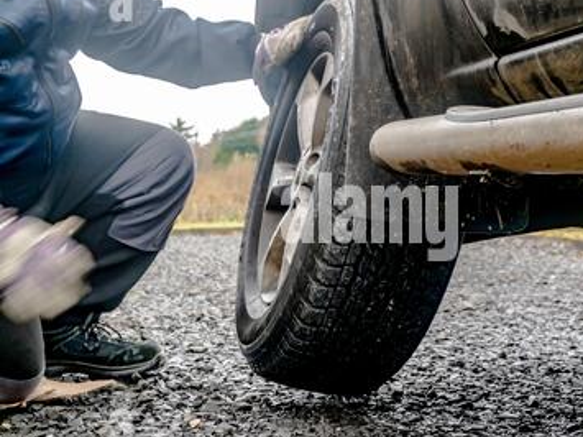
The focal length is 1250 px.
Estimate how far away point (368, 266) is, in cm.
217.9
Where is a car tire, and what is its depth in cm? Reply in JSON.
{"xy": [332, 280], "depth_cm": 217.1}
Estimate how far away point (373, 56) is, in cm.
205.5
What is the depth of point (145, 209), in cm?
272.7
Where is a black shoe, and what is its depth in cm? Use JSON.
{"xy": [97, 352], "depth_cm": 268.3}
